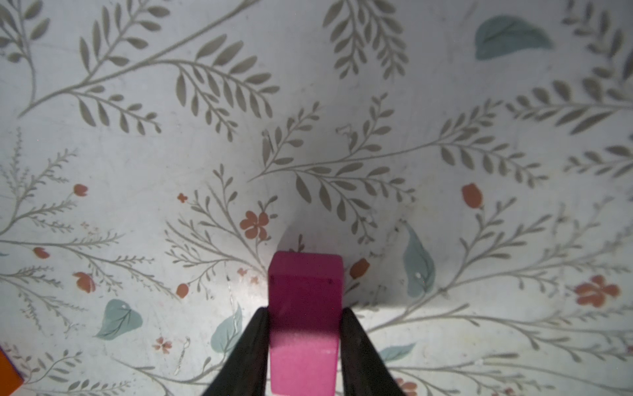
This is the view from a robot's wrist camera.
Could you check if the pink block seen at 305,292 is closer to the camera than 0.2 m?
Yes.
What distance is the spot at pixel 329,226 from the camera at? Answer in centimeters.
~9 cm.
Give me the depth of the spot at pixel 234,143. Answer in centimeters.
~9 cm.
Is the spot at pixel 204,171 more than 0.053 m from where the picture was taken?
Yes.
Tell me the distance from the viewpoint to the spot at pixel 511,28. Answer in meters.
~0.07 m.
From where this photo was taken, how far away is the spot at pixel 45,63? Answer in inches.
~3 in.
